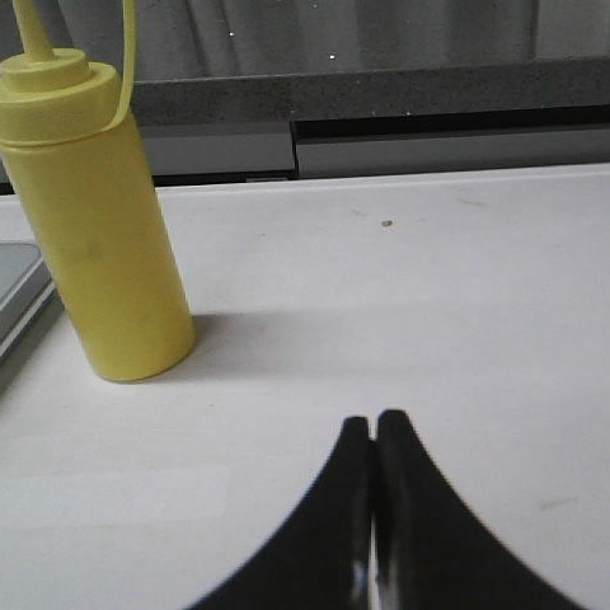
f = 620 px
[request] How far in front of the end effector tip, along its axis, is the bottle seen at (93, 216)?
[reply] About 18.8 centimeters
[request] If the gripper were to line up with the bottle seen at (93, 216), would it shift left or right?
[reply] Left
